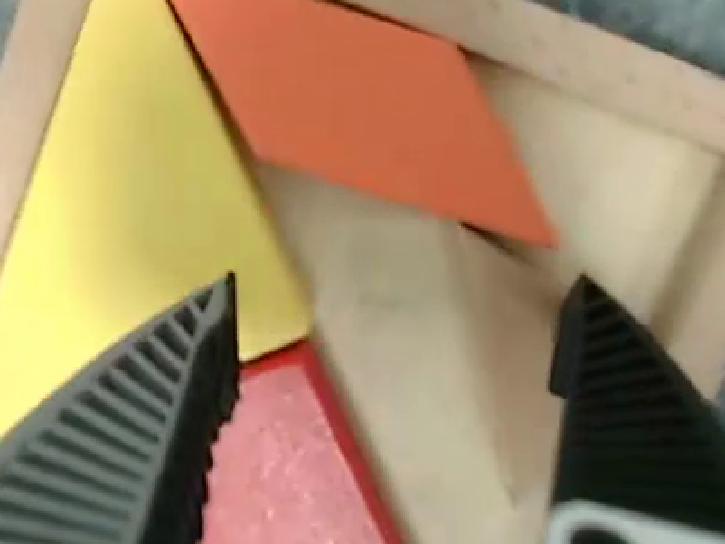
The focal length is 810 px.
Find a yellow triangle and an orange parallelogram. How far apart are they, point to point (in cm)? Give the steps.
Yellow triangle: at (120, 212), depth ≈ 12.9 cm
Orange parallelogram: at (355, 96), depth ≈ 12.4 cm
Offset across the image ≈ 4.1 cm
Depth offset = 12.9 - 12.4 = 0.5 cm
Total distance = √(offset across the image² + depth offset²) = √(4.1² + 0.5²) = 4.1 cm
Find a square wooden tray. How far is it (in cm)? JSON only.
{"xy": [617, 87], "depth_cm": 12.3}
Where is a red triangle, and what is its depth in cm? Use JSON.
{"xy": [275, 503], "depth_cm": 13.8}
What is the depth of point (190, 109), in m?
0.125
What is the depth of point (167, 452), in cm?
8.8
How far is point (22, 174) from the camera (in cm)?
12.9
